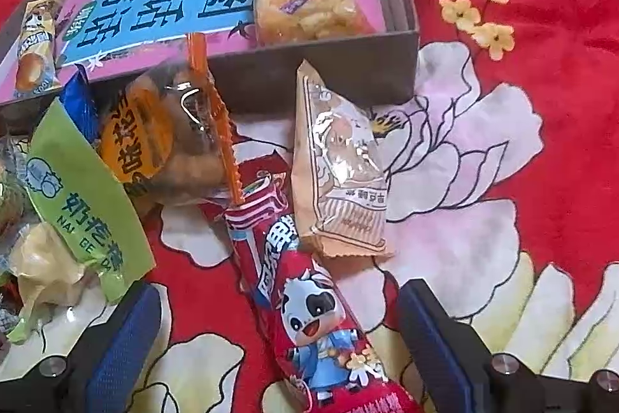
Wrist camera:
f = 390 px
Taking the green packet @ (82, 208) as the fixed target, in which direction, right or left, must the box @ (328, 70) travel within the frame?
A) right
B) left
B
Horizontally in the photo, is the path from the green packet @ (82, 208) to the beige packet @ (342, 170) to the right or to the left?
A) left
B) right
B
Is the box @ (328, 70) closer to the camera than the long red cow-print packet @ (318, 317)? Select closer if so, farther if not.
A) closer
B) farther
B
